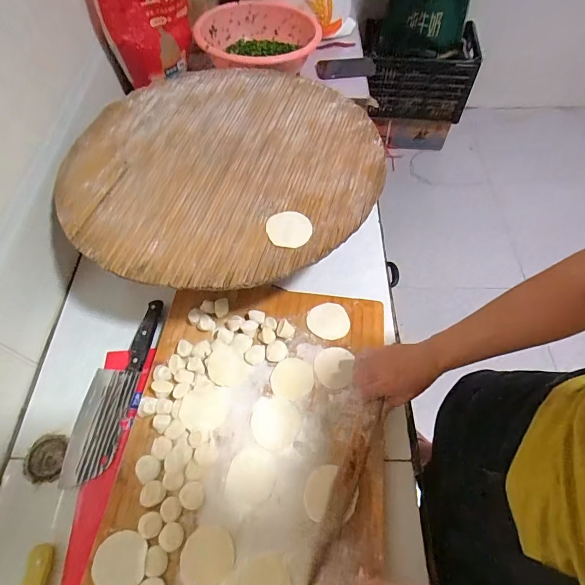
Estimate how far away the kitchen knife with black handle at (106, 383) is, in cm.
60.2
